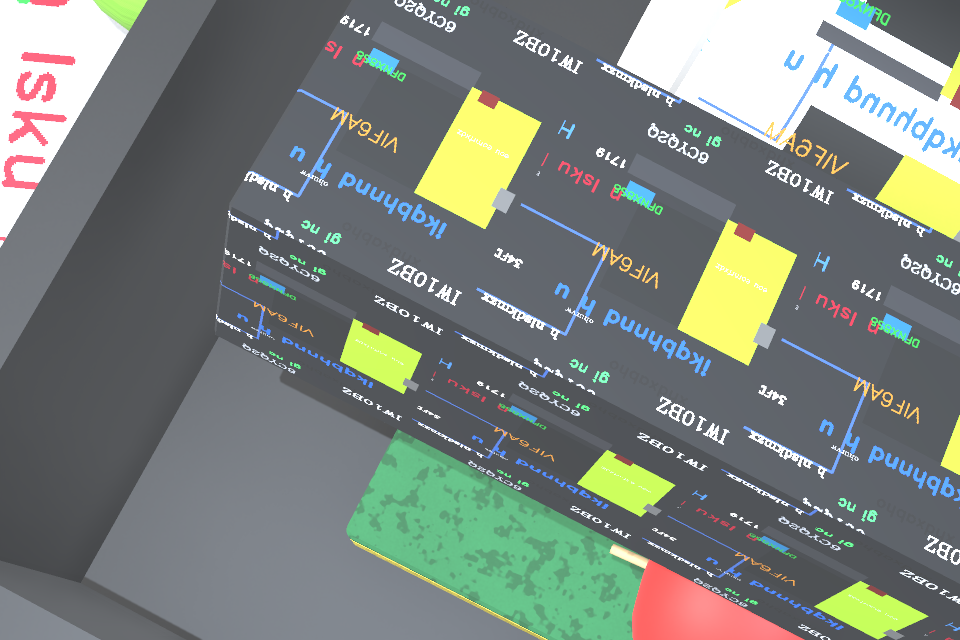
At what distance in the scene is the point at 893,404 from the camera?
1.088 ft

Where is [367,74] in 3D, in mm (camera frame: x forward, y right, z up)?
(336, -21, 46)

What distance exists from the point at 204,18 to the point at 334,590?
0.20 m

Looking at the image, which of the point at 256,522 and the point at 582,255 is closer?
the point at 582,255

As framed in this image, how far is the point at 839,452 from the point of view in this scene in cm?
32.6

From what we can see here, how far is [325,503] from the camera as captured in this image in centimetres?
52.2

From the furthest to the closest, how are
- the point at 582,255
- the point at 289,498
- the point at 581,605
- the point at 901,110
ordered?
the point at 289,498 → the point at 581,605 → the point at 901,110 → the point at 582,255

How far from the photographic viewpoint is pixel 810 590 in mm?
358

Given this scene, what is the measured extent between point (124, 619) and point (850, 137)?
0.722 ft

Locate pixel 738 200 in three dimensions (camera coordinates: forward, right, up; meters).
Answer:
(0.341, 0.050, 0.023)

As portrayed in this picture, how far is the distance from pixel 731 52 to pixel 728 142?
0.319 feet

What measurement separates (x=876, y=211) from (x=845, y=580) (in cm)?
7.2

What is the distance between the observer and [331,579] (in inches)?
20.36

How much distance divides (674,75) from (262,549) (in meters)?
0.19

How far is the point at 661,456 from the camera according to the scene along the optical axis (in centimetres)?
33.3

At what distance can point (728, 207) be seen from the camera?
13.38 inches

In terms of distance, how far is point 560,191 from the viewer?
0.34 metres

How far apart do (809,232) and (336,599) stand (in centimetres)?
22.6

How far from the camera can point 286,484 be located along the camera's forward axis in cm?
52.3

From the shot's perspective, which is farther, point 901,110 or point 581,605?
point 581,605

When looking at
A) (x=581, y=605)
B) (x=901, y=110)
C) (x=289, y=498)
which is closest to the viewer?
(x=901, y=110)

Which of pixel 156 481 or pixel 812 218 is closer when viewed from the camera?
pixel 812 218

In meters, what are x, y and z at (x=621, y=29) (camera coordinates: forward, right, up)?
(0.553, 0.044, 0.091)
